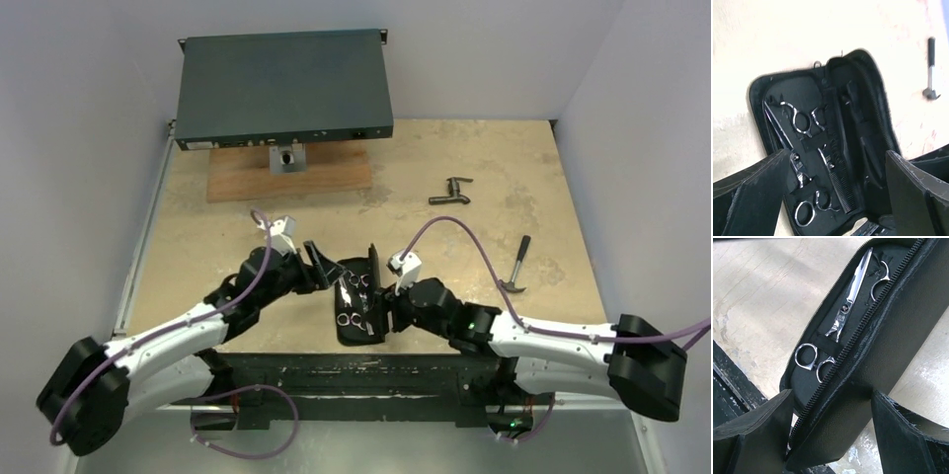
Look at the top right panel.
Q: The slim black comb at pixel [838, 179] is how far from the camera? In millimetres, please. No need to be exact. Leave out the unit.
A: 275
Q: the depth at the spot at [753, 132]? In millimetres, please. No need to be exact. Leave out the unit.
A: 220
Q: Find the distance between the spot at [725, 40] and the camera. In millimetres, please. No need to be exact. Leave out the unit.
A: 211
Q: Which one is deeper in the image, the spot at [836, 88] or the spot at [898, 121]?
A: spot at [898, 121]
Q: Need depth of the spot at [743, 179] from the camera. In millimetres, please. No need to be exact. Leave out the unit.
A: 92
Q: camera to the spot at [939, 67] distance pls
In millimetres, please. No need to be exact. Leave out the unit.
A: 560
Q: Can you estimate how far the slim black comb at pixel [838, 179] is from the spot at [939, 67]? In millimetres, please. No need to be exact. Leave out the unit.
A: 462
